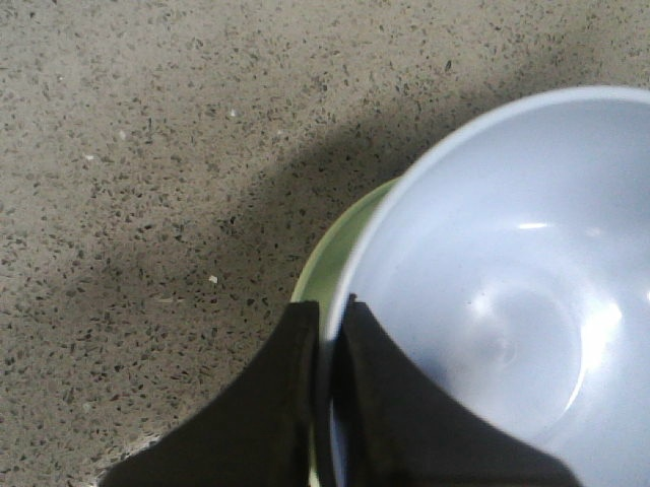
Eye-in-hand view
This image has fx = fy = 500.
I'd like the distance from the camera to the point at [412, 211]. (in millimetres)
141 millimetres
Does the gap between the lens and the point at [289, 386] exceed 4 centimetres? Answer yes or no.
Yes
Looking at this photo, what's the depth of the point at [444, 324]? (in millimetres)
161 millimetres
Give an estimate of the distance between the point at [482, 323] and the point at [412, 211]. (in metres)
0.050 metres
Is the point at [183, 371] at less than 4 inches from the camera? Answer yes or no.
No
